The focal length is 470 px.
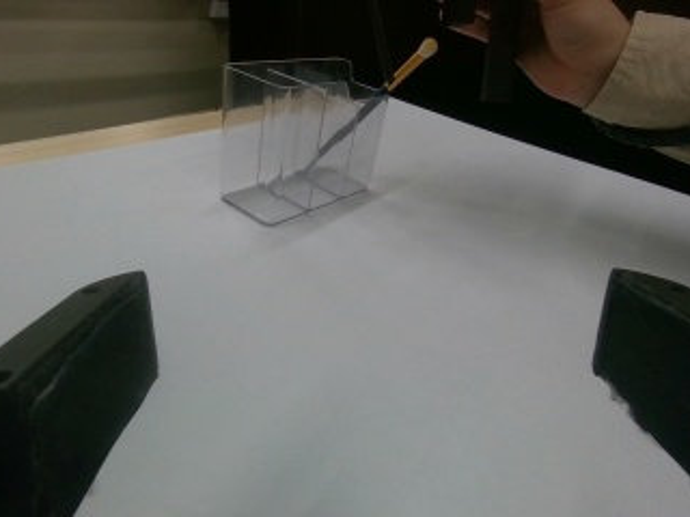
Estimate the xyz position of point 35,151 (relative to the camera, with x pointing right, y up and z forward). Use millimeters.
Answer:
(-289, 99, 423)

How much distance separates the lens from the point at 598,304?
1.087 feet

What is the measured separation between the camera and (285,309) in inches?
10.54

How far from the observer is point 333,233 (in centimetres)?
34.9

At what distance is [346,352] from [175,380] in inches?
3.39

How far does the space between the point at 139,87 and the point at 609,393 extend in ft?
5.641

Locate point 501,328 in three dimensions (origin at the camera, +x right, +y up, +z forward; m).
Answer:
(0.095, -0.043, 0.288)

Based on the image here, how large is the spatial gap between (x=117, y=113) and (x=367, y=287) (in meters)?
1.577

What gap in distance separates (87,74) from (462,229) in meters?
1.478

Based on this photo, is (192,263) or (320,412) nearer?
(320,412)

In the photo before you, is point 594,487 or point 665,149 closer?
point 594,487

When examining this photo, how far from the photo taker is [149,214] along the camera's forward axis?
32.8cm

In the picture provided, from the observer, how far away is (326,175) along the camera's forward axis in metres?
0.365

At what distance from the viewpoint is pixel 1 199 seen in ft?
1.017

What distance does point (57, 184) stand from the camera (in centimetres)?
33.9

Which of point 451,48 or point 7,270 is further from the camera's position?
point 451,48

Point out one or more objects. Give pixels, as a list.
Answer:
- clear plastic organizer [302,141]

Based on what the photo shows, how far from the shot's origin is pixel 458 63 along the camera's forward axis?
0.932m
